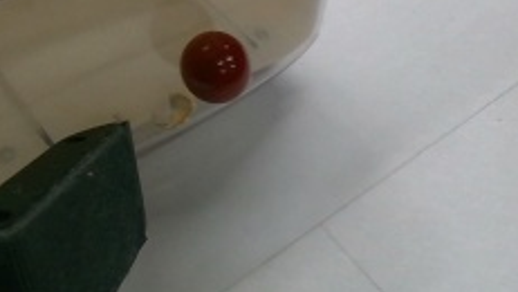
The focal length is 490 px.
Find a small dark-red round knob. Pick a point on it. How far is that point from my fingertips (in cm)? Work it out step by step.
Where the fingertips would meet: at (335, 174), depth ≈ 10.8 cm
Small dark-red round knob: at (216, 66), depth ≈ 11.7 cm
Ahead = object depth − fingertip depth = 11.7 − 10.8 = 0.9 cm
Right of the fingertips ≈ -2.8 cm
Down from the fingertips ≈ -2.6 cm
Total distance = √(ahead² + right² + down²) = √(0.9² + (-2.8)² + (-2.6)²) = 3.9 cm
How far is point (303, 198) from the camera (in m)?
0.170
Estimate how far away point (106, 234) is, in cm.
8.3
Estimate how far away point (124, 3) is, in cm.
17.6
